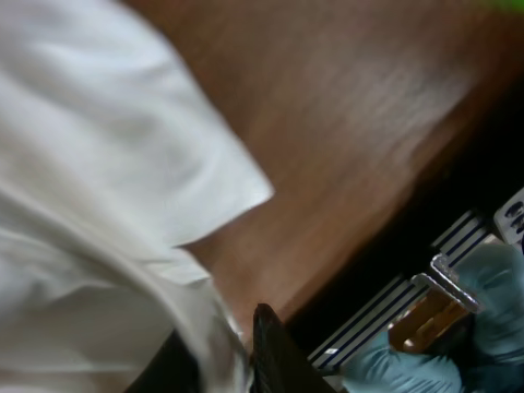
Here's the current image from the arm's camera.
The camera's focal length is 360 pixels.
Tool tip up/down in camera frame to the white T-shirt located at <26, 186>: up
the white T-shirt located at <26, 186> side relative to gripper (left/right): left
